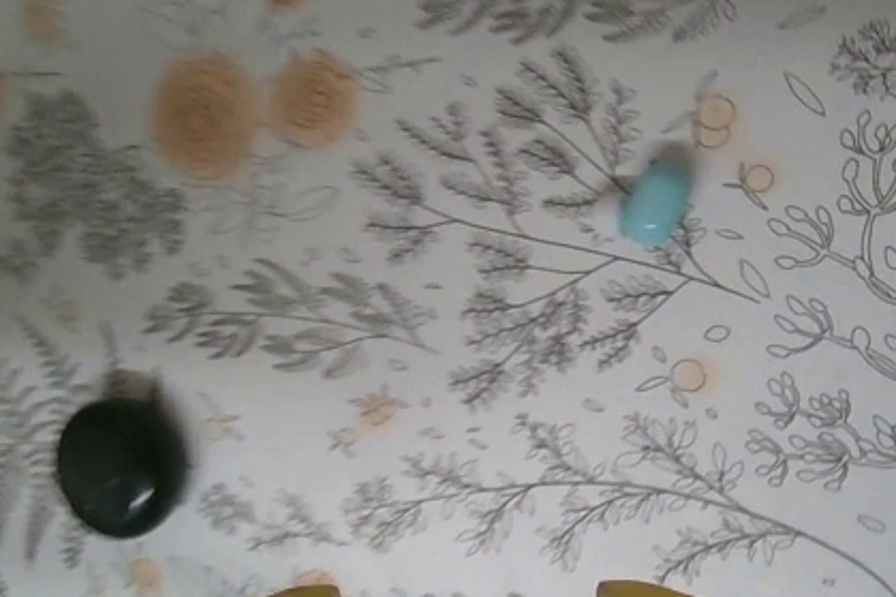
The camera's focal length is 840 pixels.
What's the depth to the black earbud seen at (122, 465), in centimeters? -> about 27.7 cm
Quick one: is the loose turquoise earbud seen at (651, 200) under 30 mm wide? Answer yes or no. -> yes
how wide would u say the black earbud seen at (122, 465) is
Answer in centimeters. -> about 4.5 cm
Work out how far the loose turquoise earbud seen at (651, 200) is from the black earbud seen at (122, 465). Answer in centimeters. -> about 19.1 cm
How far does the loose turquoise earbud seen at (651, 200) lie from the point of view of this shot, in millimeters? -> about 211 mm
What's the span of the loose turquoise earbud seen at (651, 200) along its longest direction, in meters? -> about 0.022 m
